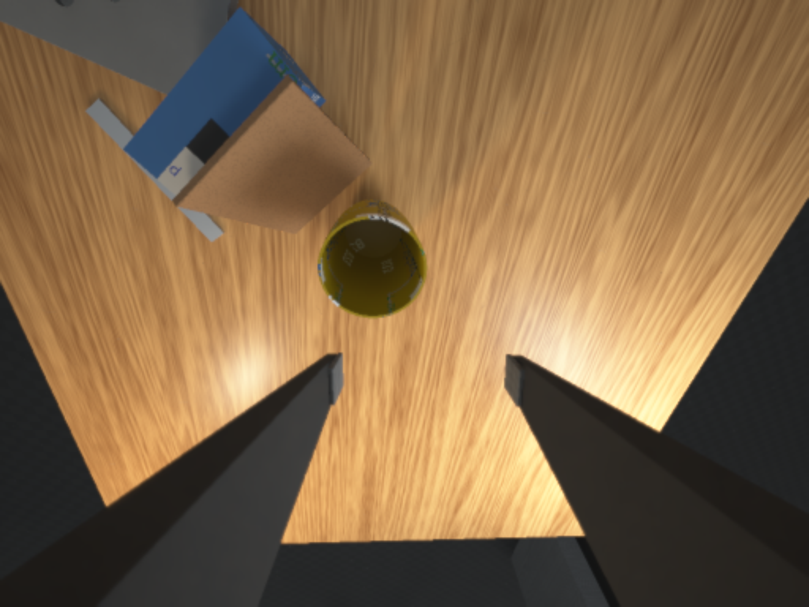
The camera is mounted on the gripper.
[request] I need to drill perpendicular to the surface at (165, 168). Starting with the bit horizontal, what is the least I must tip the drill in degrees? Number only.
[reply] 90
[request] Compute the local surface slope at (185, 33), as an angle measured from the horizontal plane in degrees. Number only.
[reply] 0
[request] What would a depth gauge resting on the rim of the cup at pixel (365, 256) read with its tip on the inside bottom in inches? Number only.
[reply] 4
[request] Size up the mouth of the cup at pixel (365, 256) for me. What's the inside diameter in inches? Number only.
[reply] 3
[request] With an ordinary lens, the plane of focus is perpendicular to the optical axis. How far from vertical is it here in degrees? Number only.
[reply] 63
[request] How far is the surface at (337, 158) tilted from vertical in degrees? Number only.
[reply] 29
